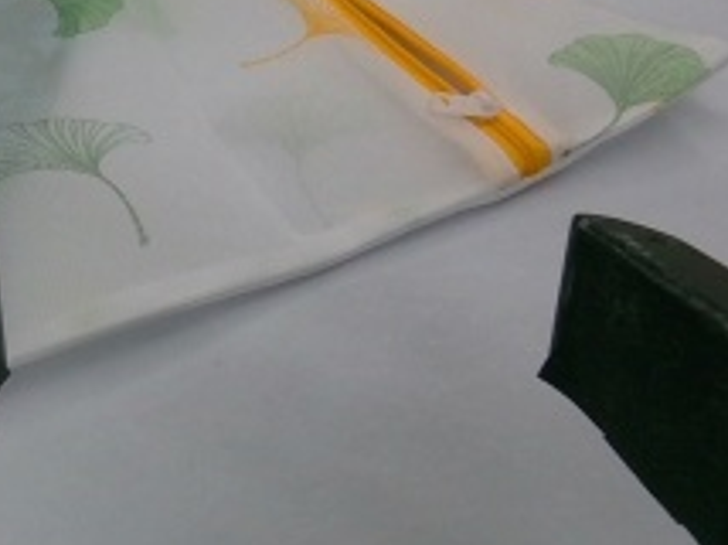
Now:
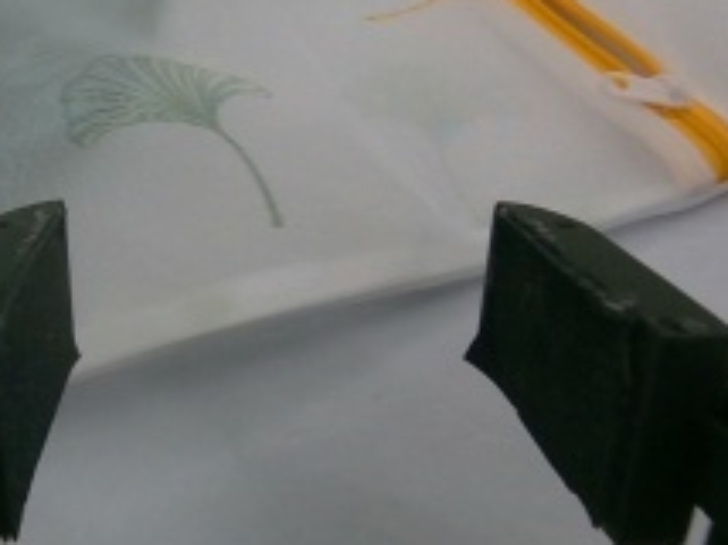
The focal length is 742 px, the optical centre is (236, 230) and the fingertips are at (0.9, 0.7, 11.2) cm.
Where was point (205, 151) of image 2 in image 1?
[90, 188]
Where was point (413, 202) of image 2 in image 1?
[266, 215]
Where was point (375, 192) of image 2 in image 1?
[234, 210]
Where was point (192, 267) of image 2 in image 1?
[71, 284]
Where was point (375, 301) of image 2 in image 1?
[225, 299]
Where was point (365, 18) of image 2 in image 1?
[240, 64]
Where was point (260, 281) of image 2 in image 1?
[127, 293]
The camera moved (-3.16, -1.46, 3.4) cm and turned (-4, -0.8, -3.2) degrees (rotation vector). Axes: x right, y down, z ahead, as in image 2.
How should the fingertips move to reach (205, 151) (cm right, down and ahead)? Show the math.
Same point in image 1: (90, 188)
Lens distortion: small
With the camera's turn undone = (90, 188) rotated by (4, 0.8, 3.2) degrees = (104, 128)
Parallax in x = 104 - 205 = -101 px
Pixels from centre = 104 - 236 = -132 px
Depth = (focal length * move right - pixels from centre * move ahead) / parallax = (742 * (-3.16) - (-132) * 3.4) / (-101) = (-2344.72 - (-448.8)) / (-101) = -1895.92 / (-101) = 18.8 cm
Right of the camera = (x - centre x) * depth / focal length = (205 - 236) * 18.8 / 742 = -0.8 cm
Down from the camera = (y - centre y) * depth / focal length = (151 - 230) * 18.8 / 742 = -2.0 cm
Offset = (right, down, depth) - fingertips = (-0.8, -2.0, 18.8) - (0.9, 0.7, 11.2) = (-1.7, -2.7, 7.6) cm
Would the fingertips close on that exact spot? no
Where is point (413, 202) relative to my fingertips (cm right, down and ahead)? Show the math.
Same point in image 1: (266, 215)
Lens distortion: small
With the camera's turn undone = (266, 215) rotated by (4, 0.8, 3.2) degrees = (279, 165)
Parallax in x = 279 - 413 = -134 px
Pixels from centre = 279 - 236 = 43 px
Depth = (focal length * move right - pixels from centre * move ahead) / parallax = (742 * (-3.16) - 43 * 3.4) / (-134) = (-2344.72 - 146.2) / (-134) = -2490.92 / (-134) = 18.6 cm
Right of the camera = (x - centre x) * depth / focal length = (413 - 236) * 18.6 / 742 = 4.4 cm
Down from the camera = (y - centre y) * depth / focal length = (202 - 230) * 18.6 / 742 = -0.7 cm
Offset = (right, down, depth) - fingertips = (4.4, -0.7, 18.6) - (0.9, 0.7, 11.2) = (3.5, -1.4, 7.4) cm
Would the fingertips close on that exact spot? no
